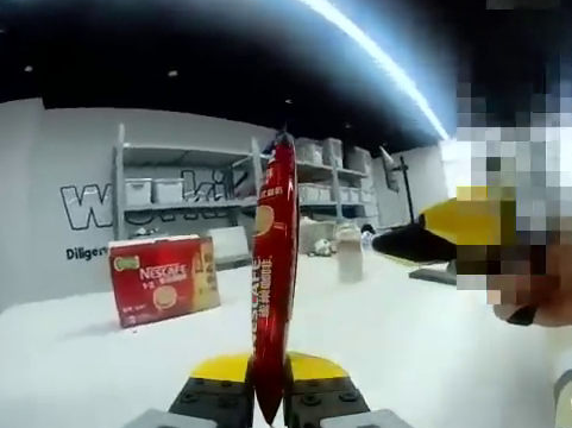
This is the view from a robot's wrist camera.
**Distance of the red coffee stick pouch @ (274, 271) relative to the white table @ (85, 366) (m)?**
0.377

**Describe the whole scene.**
A gripper with black and yellow fingers holds a slim red packet upright over a white table, with a red Nescafe box standing to the left. Another yellow and black gripper finger reaches in from the right, near a hand. Behind the table are shelves holding pale bins, a white wall with large lettering, and a dark ceiling with a bright strip light.

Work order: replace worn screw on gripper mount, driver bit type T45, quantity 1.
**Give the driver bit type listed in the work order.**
T45

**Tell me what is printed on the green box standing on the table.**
The box on the table is mainly red, not green, and it has NESCAFE printed on it.

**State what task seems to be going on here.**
A gripper is picking up or moving a red stick packet above a white table.

